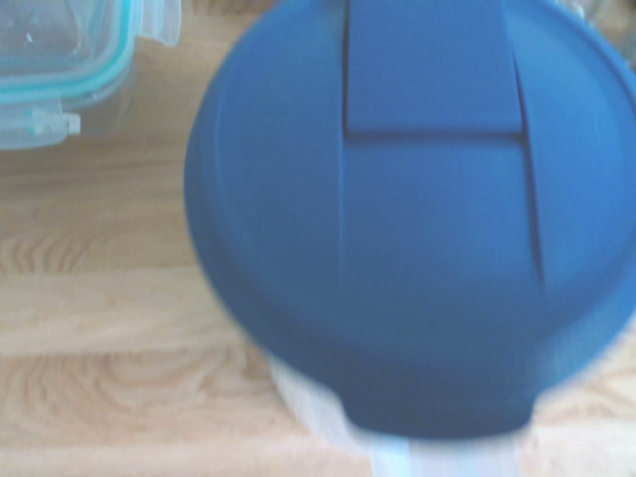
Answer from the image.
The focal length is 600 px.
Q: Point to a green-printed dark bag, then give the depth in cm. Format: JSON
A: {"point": null, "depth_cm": null}
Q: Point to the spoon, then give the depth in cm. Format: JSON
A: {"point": null, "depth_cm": null}
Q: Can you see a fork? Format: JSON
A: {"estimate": false}
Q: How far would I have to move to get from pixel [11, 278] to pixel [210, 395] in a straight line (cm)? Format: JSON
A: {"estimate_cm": 15.0}
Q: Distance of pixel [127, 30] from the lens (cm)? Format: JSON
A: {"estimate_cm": 40.0}
